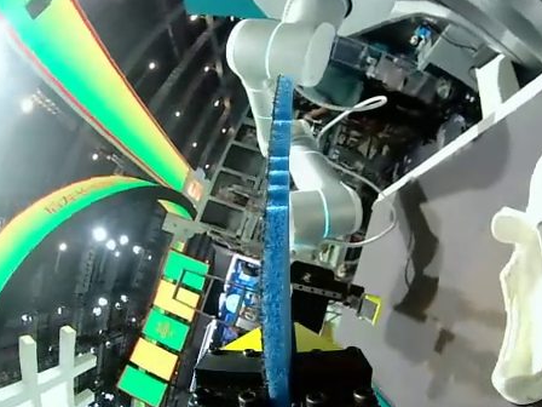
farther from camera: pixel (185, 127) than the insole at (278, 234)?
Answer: yep
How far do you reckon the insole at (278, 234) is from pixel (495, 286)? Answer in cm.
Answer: About 39.2 cm.
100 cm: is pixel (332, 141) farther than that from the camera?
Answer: yep
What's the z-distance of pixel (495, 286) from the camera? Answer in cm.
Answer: 25.7 cm, roughly.
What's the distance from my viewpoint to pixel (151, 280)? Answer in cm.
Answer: Maybe 679.7 cm.
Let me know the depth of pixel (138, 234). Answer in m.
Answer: 6.000 m.
